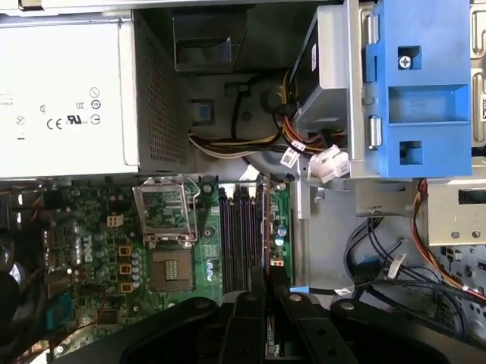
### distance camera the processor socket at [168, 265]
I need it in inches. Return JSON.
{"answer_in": 11.7}

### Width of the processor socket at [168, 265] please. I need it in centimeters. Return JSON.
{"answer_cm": 4.1}

